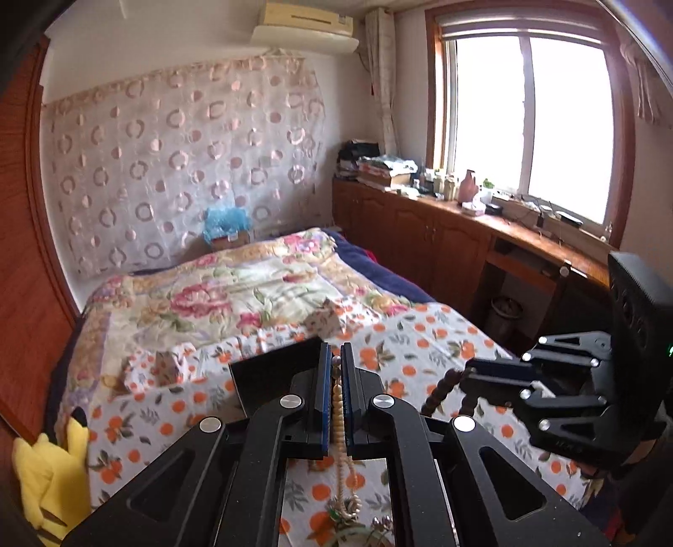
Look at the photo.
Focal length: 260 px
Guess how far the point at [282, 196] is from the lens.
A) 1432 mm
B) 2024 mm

B

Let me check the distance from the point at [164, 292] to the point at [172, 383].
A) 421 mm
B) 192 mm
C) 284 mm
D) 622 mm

D

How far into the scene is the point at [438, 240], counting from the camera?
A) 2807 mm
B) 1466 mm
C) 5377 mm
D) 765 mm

B

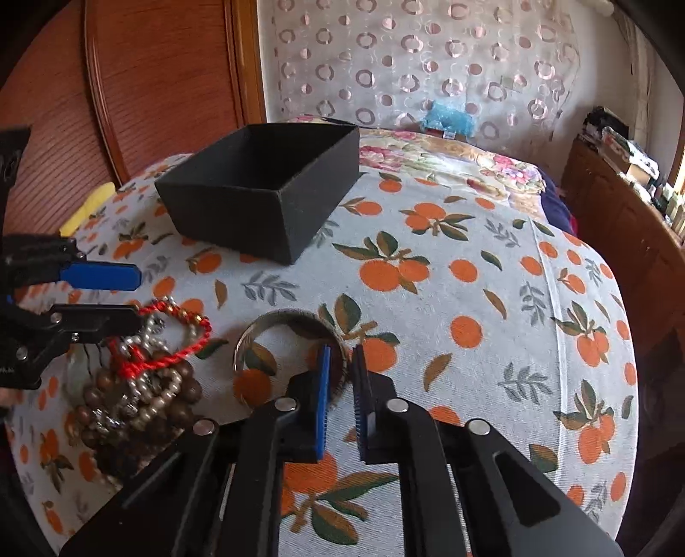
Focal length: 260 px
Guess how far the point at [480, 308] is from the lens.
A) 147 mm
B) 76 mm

A

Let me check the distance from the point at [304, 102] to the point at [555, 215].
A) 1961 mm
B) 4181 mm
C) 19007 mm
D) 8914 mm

A

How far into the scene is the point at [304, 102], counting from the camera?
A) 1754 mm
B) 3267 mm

A

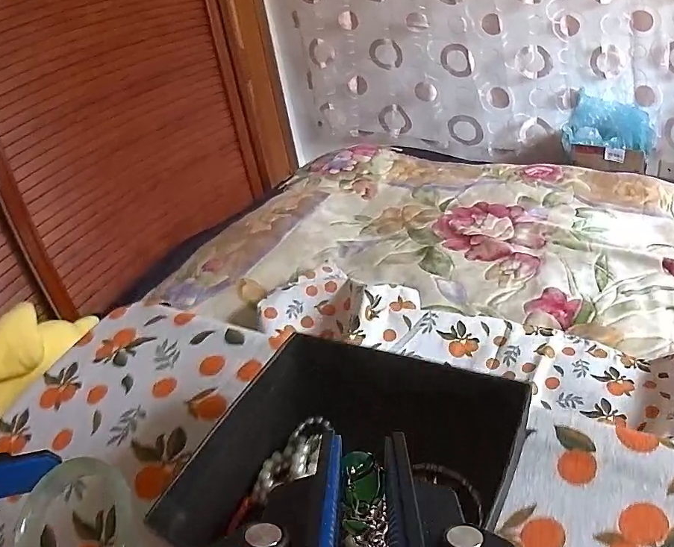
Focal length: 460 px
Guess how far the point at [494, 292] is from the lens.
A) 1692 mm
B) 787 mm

B

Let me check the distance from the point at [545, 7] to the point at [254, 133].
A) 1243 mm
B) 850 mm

A

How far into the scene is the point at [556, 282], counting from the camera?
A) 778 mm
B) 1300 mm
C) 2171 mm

A

